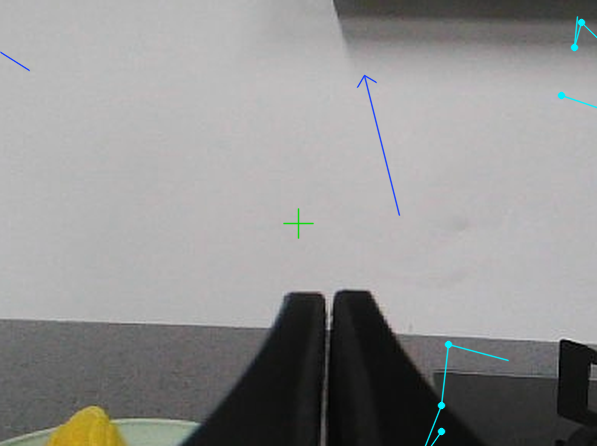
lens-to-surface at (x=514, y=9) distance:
67.7cm.
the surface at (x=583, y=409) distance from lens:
55.1cm.
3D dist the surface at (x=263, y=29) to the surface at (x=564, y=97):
28.5cm.
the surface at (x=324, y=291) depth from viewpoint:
74.5cm.
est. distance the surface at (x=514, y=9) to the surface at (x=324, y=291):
32.0cm.
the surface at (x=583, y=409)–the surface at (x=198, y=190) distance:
38.7cm.
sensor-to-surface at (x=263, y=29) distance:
70.0cm.
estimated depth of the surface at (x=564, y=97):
68.9cm.
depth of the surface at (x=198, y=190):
73.5cm.
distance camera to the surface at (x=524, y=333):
73.9cm.
